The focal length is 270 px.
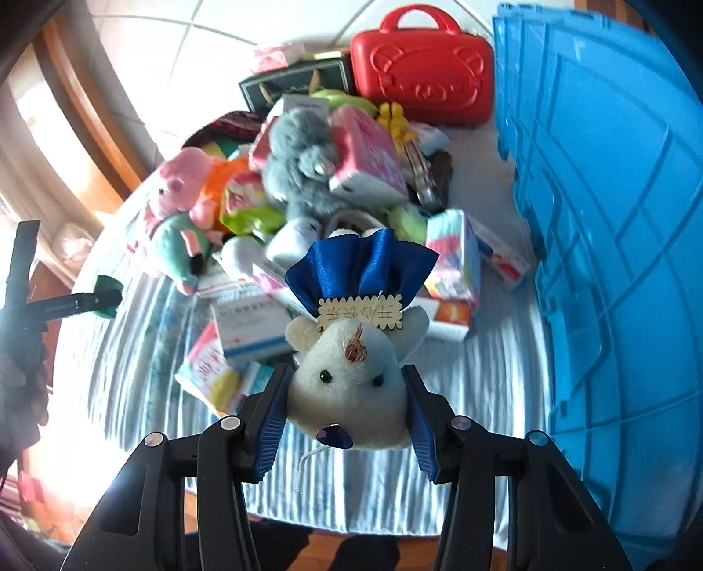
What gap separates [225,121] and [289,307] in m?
0.465

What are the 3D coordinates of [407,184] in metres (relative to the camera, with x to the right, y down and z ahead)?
(0.077, -0.148, 0.319)

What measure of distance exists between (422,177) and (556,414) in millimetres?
304

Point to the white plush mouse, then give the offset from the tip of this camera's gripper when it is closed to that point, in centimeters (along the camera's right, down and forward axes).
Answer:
(351, 386), offset (0.1, -0.7, -4.0)

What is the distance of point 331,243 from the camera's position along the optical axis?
0.119m

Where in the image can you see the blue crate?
[616,263]

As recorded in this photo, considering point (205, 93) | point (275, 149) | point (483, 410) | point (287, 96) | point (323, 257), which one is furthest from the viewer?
point (205, 93)

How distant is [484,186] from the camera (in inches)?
14.74

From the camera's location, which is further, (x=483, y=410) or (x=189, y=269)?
(x=189, y=269)

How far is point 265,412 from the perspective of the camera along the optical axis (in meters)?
0.080

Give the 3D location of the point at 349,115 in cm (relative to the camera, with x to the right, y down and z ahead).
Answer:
(0.3, -21.8, 26.6)

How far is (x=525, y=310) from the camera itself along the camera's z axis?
262mm

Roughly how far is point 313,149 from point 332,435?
0.266 metres

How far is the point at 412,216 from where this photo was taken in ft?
0.950

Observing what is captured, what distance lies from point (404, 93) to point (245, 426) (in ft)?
1.951

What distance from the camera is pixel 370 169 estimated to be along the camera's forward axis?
0.840 ft

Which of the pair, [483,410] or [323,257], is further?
[483,410]

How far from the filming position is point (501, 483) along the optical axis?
0.183m

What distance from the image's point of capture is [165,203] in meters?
0.316
